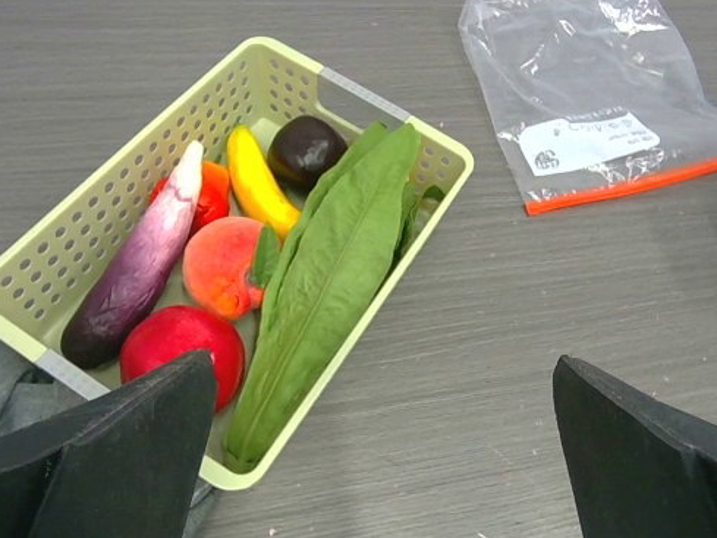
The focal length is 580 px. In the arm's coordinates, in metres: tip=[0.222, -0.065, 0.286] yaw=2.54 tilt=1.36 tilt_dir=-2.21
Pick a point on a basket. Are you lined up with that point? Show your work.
Basket: pixel (25, 296)
Spot straight below the gripper: (328, 506)
Offset right in the image ≈ -0.206 m
Offset up in the image ≈ 0.117 m
Image right, in the arm's axes = (cos(yaw), sin(yaw)) = (cos(2.54), sin(2.54)) = (-0.824, 0.566)
Image up, in the arm's axes = (-sin(yaw), cos(yaw)) = (-0.566, -0.824)
Move = offset right · image right + offset up · image up = -0.206 · (-0.824, 0.566) + 0.117 · (-0.566, -0.824) = (0.104, -0.213) m
Goal = tip + move = (0.222, -0.065) + (0.104, -0.213) = (0.326, -0.278) m
Distance to move = √(0.104² + (-0.213)²) = 0.237 m
Lined up (within 0.02 m)? 0.237 ≥ 0.02, so no
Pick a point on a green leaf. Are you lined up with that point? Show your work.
Green leaf: pixel (269, 245)
Spot straight below the gripper: (328, 506)
Offset right in the image ≈ -0.051 m
Offset up in the image ≈ 0.156 m
Image right, in the arm's axes = (cos(yaw), sin(yaw)) = (cos(2.54), sin(2.54)) = (-0.824, 0.566)
Image up, in the arm's axes = (-sin(yaw), cos(yaw)) = (-0.566, -0.824)
Move = offset right · image right + offset up · image up = -0.051 · (-0.824, 0.566) + 0.156 · (-0.566, -0.824) = (-0.046, -0.157) m
Goal = tip + move = (0.222, -0.065) + (-0.046, -0.157) = (0.176, -0.222) m
Distance to move = √((-0.046)² + (-0.157)²) = 0.164 m
Lined up (within 0.02 m)? 0.164 ≥ 0.02, so no
